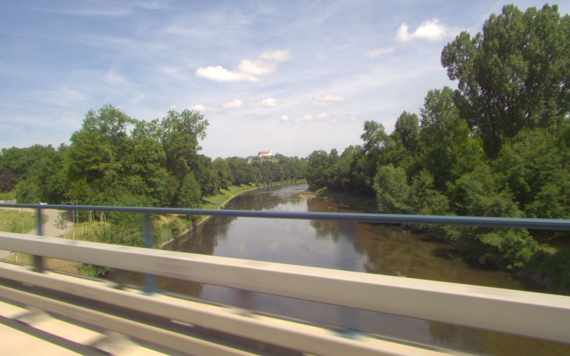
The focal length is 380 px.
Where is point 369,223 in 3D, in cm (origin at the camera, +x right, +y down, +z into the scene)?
(66, 35, 304)

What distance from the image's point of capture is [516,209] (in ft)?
141

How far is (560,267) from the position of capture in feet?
118

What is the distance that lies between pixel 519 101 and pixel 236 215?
69833 millimetres

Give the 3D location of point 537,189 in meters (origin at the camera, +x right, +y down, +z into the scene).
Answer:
(29.77, 1.35, 47.12)

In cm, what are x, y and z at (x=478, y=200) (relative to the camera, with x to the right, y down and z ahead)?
(2253, 254, 4621)

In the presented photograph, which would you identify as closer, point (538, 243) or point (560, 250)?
point (560, 250)

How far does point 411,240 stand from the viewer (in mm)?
70351

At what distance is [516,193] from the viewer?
4867 centimetres

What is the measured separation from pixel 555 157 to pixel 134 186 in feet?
207

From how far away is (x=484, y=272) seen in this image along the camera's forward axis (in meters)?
49.7

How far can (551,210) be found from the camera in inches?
1672

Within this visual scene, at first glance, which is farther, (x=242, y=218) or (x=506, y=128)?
(x=506, y=128)

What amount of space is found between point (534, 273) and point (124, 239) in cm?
4442

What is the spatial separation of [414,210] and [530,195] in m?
26.4

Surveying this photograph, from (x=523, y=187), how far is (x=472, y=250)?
34.9 ft

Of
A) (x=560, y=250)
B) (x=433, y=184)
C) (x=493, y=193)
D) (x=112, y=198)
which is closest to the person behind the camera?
(x=560, y=250)

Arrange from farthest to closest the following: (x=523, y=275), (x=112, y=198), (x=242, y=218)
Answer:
(x=112, y=198)
(x=523, y=275)
(x=242, y=218)

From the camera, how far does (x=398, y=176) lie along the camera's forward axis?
253ft

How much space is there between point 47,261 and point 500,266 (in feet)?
163

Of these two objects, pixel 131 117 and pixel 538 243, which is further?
pixel 131 117

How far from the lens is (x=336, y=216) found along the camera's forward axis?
127 inches

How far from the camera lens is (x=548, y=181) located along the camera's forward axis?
46234mm
